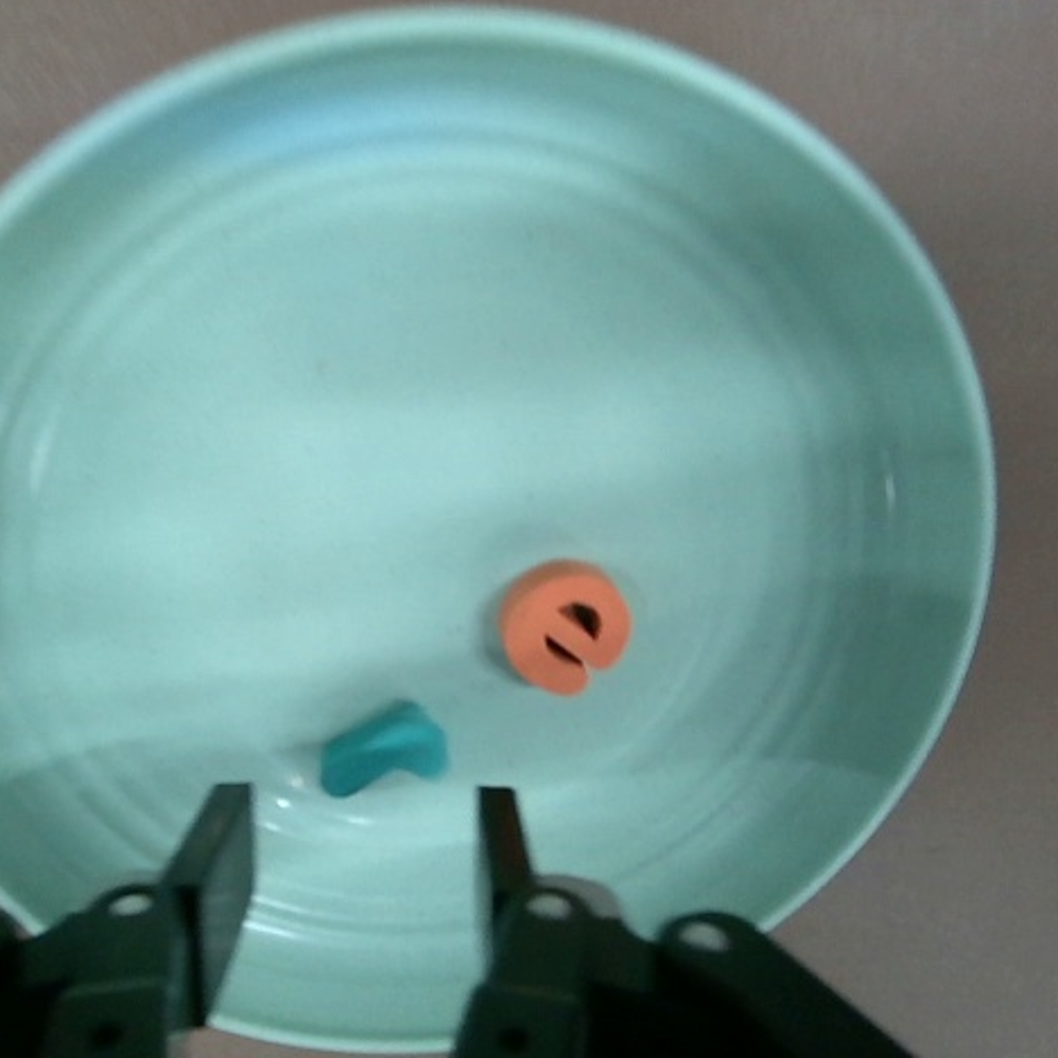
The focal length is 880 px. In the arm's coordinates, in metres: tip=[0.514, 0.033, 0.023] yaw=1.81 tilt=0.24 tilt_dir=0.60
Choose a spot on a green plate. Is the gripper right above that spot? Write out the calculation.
Green plate: pixel (105, 380)
Where the gripper would land: (365, 784)
Offset right in the picture ≈ -0.042 m
Offset up in the picture ≈ 0.084 m
Picture right, in the arm's axes = (cos(yaw), sin(yaw)) = (cos(1.81), sin(1.81)) = (-0.237, 0.972)
Picture up, in the arm's axes = (-sin(yaw), cos(yaw)) = (-0.972, -0.237)
Move = offset right × picture right + offset up × picture up = -0.042 × (-0.237, 0.972) + 0.084 × (-0.972, -0.237) = (-0.072, -0.061) m
Target = tip + move = (0.514, 0.033) + (-0.072, -0.061) = (0.442, -0.028) m
Length of the move = √((-0.072)² + (-0.061)²) = 0.094 m
Lined up (within 0.02 m)? 0.094 ≥ 0.02, so no
